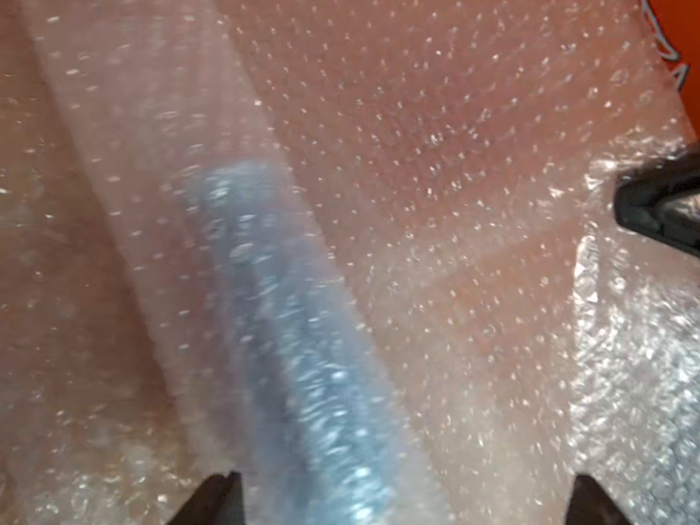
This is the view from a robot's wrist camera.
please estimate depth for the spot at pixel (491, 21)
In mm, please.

173 millimetres, roughly.

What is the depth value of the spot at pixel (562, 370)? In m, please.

Close to 0.184 metres.

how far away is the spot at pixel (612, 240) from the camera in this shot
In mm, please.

177 millimetres from the camera.

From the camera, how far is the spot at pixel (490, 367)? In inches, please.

That's 8.1 inches.

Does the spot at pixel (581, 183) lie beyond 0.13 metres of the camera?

Yes.

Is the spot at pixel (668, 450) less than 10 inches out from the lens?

Yes.

